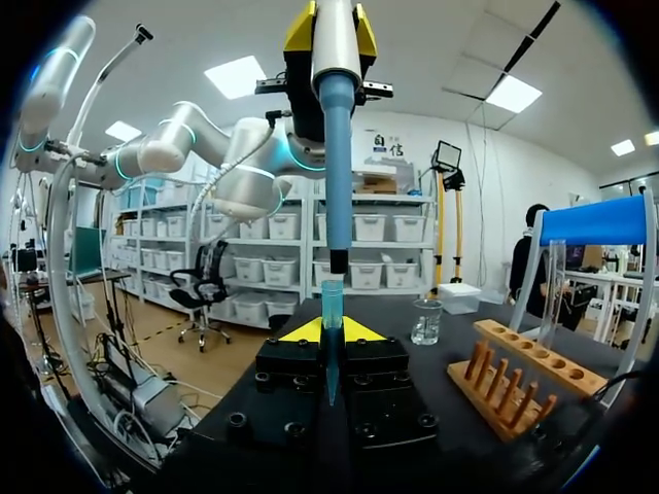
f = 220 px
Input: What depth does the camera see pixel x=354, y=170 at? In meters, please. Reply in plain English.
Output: From where the picture was taken, pixel x=354, y=170 is about 1.95m away.
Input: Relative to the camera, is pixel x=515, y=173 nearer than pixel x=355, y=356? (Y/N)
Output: N
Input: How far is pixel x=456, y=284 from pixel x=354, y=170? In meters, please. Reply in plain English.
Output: Measured point to point, pixel x=456, y=284 and pixel x=354, y=170 are 1.57m apart.
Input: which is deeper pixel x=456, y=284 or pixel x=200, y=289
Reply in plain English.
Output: Looking at pixel x=456, y=284 and pixel x=200, y=289, the one further back is pixel x=200, y=289.
